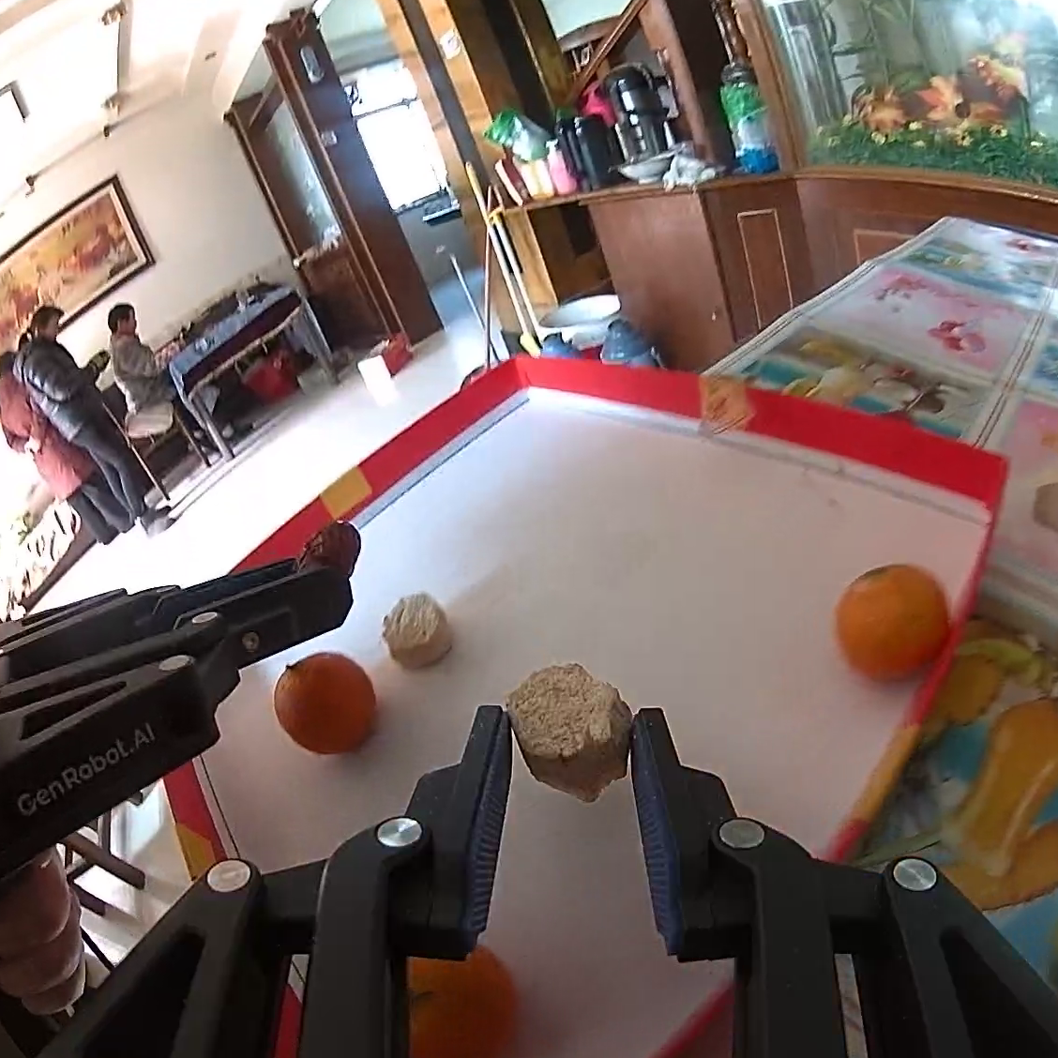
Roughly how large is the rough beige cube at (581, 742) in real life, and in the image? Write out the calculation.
Actual size ≈ 2.8 cm
Edges: (536, 672), (609, 785)
Size in the image = √((609 − 536)² + (785 − 672)²) = 135 px
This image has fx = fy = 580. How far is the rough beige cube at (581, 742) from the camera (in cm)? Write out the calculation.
Depth = focal length × actual size / size in the image = 580 × 2.8 / 135 = 12.0 cm
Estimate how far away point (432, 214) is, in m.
3.620
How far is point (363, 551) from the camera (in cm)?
25.2
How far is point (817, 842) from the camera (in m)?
0.113
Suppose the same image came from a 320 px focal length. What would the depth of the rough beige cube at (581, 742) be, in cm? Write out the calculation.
Depth = focal length × actual size / size in the image = 320 × 2.8 / 135 = 6.6 cm
